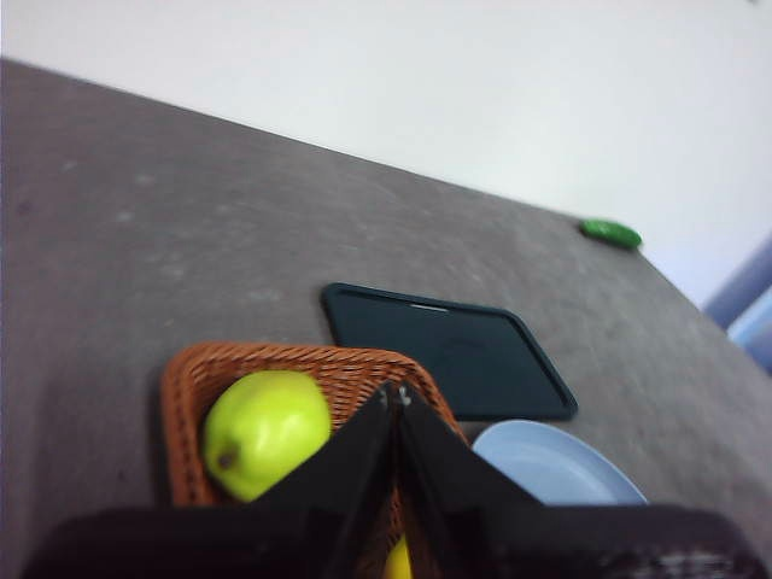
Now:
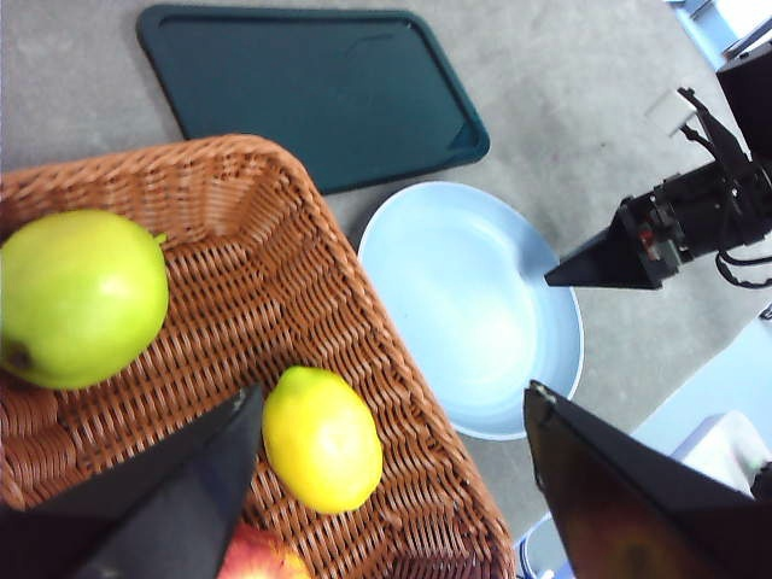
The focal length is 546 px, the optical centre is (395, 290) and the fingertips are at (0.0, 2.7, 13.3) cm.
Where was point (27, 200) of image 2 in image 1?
[249, 363]
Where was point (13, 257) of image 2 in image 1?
[241, 388]
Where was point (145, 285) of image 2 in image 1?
[317, 422]
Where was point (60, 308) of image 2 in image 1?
[267, 422]
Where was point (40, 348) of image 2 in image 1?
[246, 449]
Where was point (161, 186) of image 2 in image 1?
[330, 375]
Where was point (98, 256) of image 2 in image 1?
[293, 395]
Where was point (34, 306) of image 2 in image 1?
[249, 420]
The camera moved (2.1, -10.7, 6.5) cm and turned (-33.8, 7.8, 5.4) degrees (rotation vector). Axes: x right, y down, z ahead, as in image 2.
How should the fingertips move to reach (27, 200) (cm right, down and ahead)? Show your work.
In image 1: (249, 363)
Lens distortion: small
Without the rotation = (249, 363) rotated by (33.8, -7.8, -5.4) degrees = (137, 37)
Shift in y = 37 − 200 = -163 px
Pixels from centre = 37 − 290 = -253 px
Depth = (focal length × move down − pixels from centre × move ahead) / shift = (546 × (-10.7) − (-253) × 6.5) / (-163) = (-5842.2 − (-1644.5)) / (-163) = -4197.7 / (-163) = 25.8 cm
Right of the camera = (x − centre x) × depth / focal length = (27 − 395) × 25.8 / 546 = -17.4 cm
Down from the camera = (y − centre y) × depth / focal length = (200 − 290) × 25.8 / 546 = -4.3 cm
Offset = (right, down, depth) − fingertips = (-17.4, -4.3, 25.8) − (0.0, 2.7, 13.3) = (-17.4, -7.0, 12.5) cm
Between the fingers? no
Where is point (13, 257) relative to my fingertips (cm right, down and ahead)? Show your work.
In image 1: (241, 388)
Lens distortion: small
Without the rotation = (241, 388) rotated by (33.8, -7.8, -5.4) degrees = (136, 68)
Shift in y = 68 − 257 = -189 px
Pixels from centre = 68 − 290 = -222 px
Depth = (focal length × move down − pixels from centre × move ahead) / shift = (546 × (-10.7) − (-222) × 6.5) / (-189) = (-5842.2 − (-1443)) / (-189) = -4399.2 / (-189) = 23.3 cm
Right of the camera = (x − centre x) × depth / focal length = (13 − 395) × 23.3 / 546 = -16.3 cm
Down from the camera = (y − centre y) × depth / focal length = (257 − 290) × 23.3 / 546 = -1.4 cm
Offset = (right, down, depth) − fingertips = (-16.3, -1.4, 23.3) − (0.0, 2.7, 13.3) = (-16.3, -4.1, 10.0) cm
Between the fingers? no
